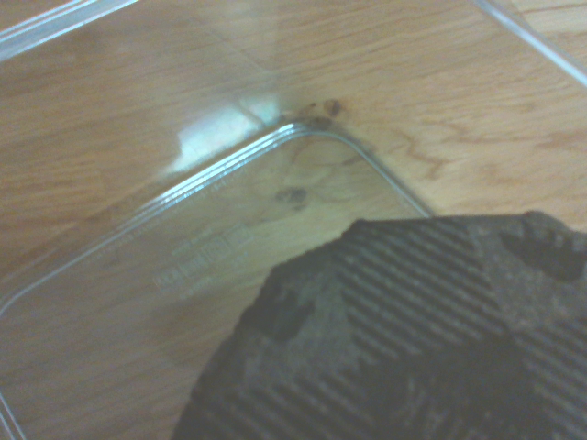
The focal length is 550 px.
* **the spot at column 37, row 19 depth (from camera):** 28 cm.
